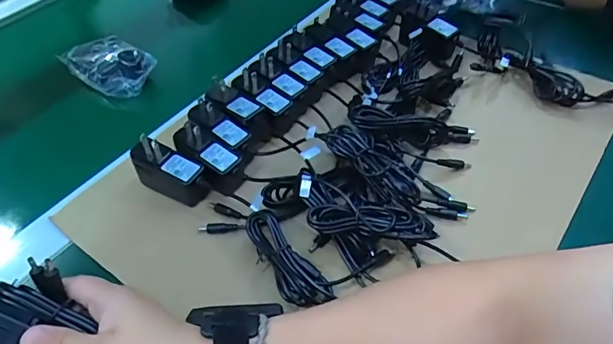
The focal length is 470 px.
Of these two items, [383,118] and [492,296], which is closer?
[492,296]

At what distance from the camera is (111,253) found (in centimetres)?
41.0

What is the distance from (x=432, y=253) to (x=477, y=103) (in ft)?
0.684

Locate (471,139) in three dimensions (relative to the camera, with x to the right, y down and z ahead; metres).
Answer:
(0.167, -0.033, 0.473)

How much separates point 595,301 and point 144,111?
0.530 m

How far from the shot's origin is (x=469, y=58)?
0.555 m

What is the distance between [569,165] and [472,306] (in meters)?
0.305

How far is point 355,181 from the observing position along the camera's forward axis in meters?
0.433

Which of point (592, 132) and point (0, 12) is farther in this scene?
point (0, 12)

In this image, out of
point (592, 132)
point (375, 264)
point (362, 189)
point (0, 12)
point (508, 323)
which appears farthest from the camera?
point (0, 12)

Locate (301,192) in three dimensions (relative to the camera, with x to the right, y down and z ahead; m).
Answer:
(-0.004, 0.018, 0.404)

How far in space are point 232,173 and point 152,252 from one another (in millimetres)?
99

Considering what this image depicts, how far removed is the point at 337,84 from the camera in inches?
21.38

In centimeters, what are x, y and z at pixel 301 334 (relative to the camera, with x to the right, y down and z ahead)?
(-0.3, 10.1, 28.9)

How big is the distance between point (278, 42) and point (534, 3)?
1.283 ft

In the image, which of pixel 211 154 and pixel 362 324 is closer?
pixel 362 324

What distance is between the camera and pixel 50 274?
28.9 cm

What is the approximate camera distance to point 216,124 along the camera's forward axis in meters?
0.461

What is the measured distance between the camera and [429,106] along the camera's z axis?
51.4 centimetres

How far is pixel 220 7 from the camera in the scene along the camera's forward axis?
2.463ft

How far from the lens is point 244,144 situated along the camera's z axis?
450 mm

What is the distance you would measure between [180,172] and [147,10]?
0.740 m

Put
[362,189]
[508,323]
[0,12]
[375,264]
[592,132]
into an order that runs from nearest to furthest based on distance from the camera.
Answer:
[508,323], [375,264], [362,189], [592,132], [0,12]
